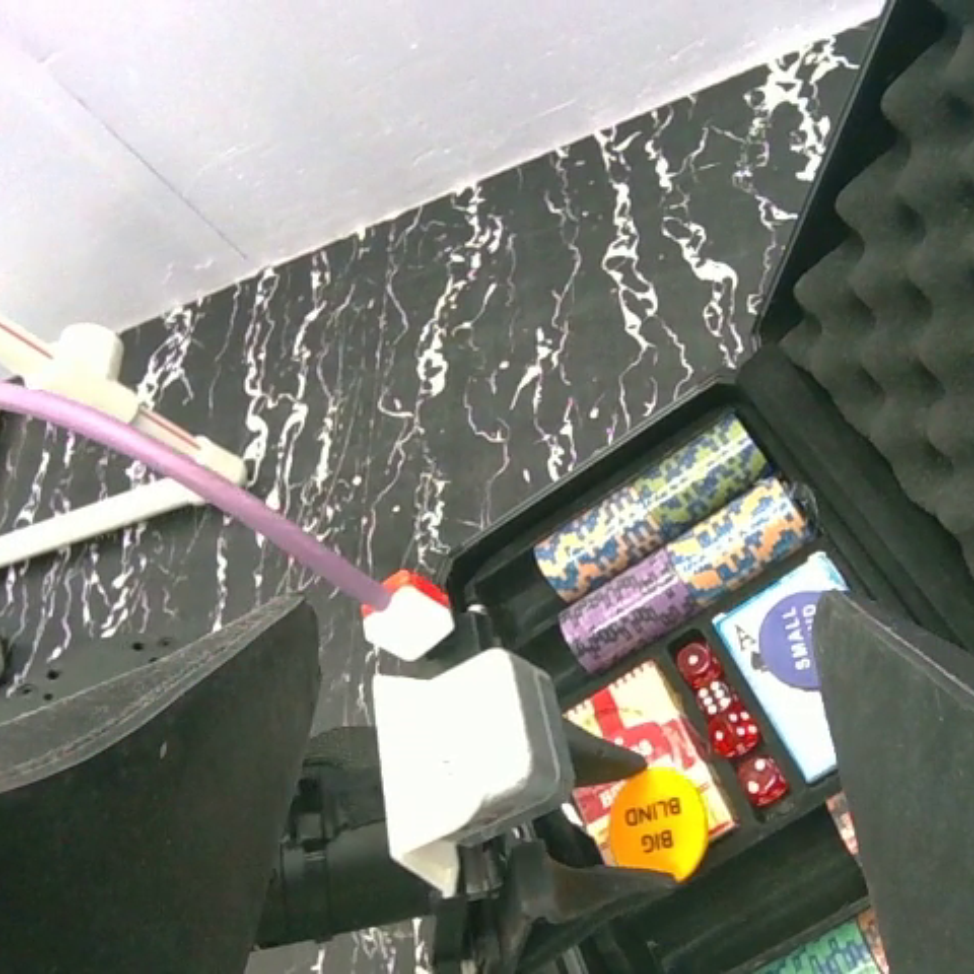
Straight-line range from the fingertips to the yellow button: 26 cm.
